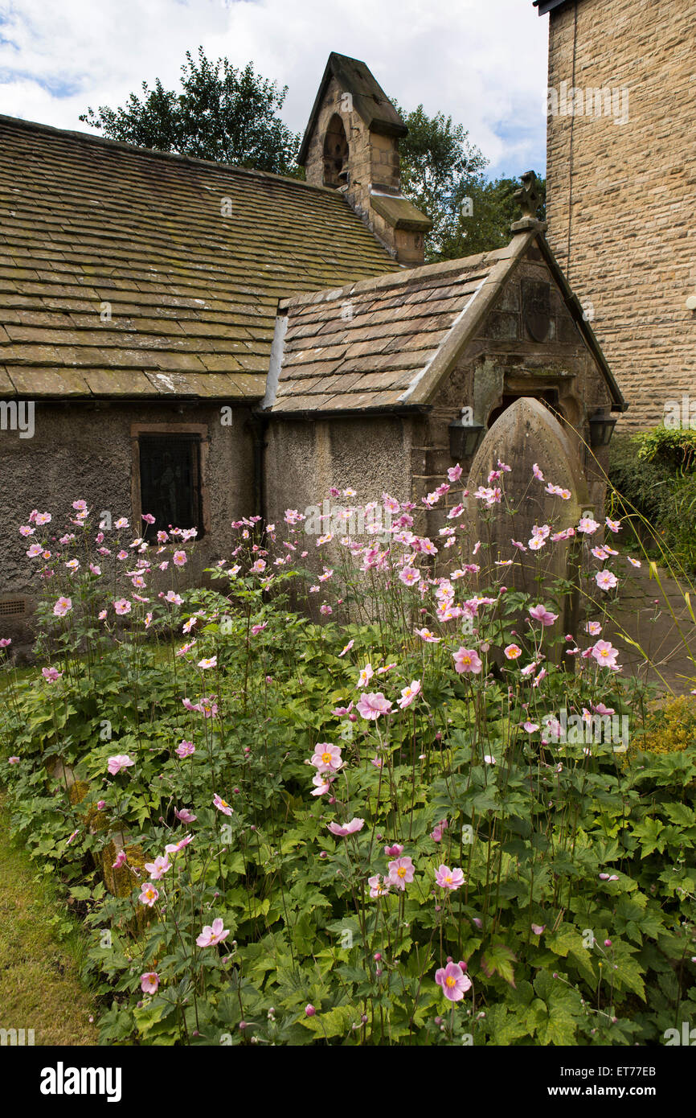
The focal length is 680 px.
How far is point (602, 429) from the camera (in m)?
7.258
